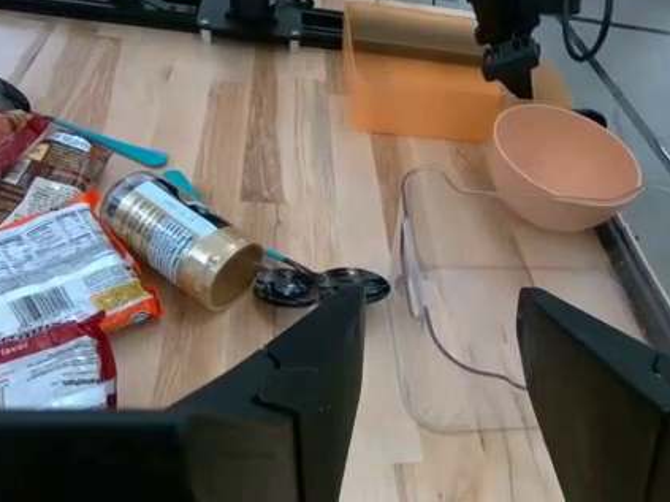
Tell me how long the can is, end to end. [m] approx. 0.121 m
0.03 m of clearance, enough for the can? Yes or no? no
